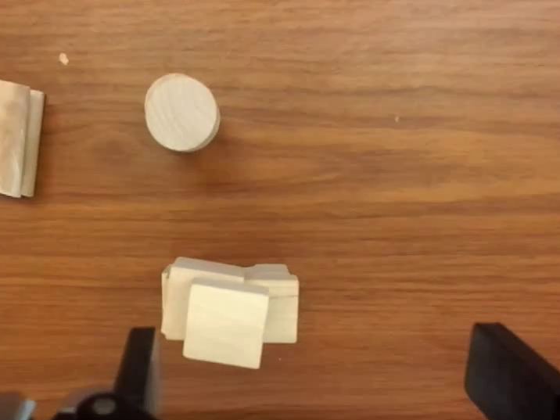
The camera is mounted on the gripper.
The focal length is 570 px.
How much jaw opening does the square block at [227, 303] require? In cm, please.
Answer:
3.2 centimetres
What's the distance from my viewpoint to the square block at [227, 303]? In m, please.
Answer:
0.234 metres
